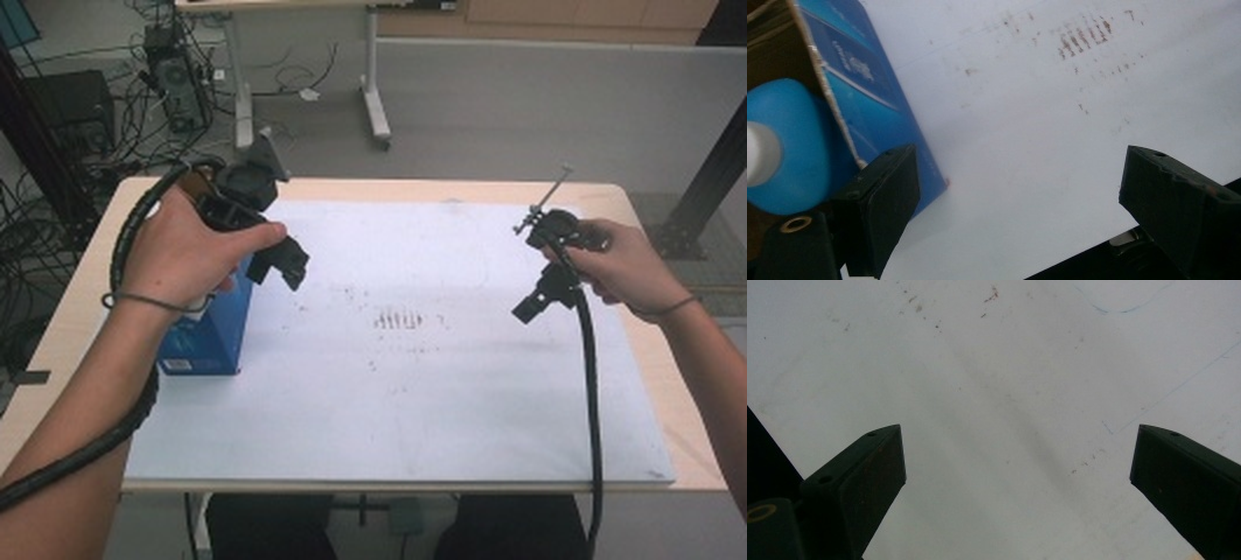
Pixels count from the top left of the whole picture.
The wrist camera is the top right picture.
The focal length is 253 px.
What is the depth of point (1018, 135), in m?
0.31
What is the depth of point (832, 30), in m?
0.18
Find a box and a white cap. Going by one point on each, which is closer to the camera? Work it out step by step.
Box: at (872, 76), depth ≈ 21.8 cm
White cap: at (760, 153), depth ≈ 11.7 cm
Compare the depths: 11.7 < 21.8
Closer to the camera: white cap
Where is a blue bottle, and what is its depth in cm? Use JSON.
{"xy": [785, 145], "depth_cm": 13.4}
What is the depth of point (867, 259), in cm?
6.7
